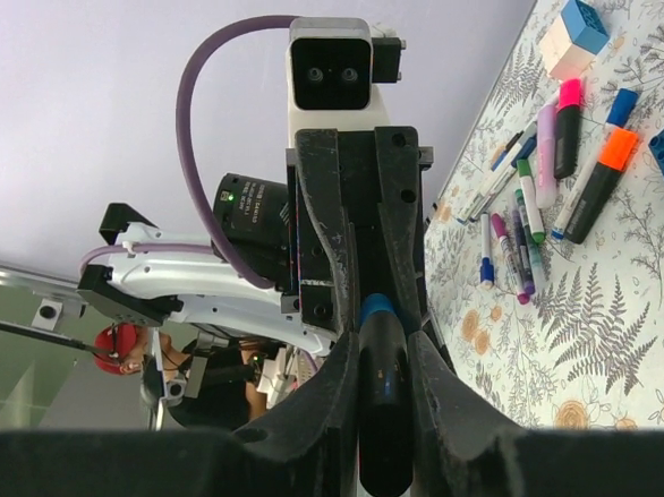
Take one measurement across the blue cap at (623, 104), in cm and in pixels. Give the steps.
Physical size: about 3.3 cm
Edge pixels: (615, 124), (630, 89)
Size in pixels = sqrt((630 - 615)^2 + (124 - 89)^2) = 38 px
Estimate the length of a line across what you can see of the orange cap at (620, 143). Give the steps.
Physical size: about 3.3 cm
Edge pixels: (609, 166), (628, 130)
Size in pixels = sqrt((628 - 609)^2 + (166 - 130)^2) = 41 px
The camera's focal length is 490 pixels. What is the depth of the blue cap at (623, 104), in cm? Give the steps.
Distance = focal length * physical size / size in pixels = 490 * 3.3 / 38 = 42.6 cm
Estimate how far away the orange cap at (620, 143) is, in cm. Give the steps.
Distance = focal length * physical size / size in pixels = 490 * 3.3 / 41 = 39.4 cm
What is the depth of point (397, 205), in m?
0.23
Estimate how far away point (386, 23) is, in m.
0.74
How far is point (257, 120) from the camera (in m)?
0.79
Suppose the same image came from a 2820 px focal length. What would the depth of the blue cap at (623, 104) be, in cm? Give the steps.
Distance = focal length * physical size / size in pixels = 2820 * 3.3 / 38 = 244.9 cm
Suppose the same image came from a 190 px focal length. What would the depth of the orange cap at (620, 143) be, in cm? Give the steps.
Distance = focal length * physical size / size in pixels = 190 * 3.3 / 41 = 15.3 cm
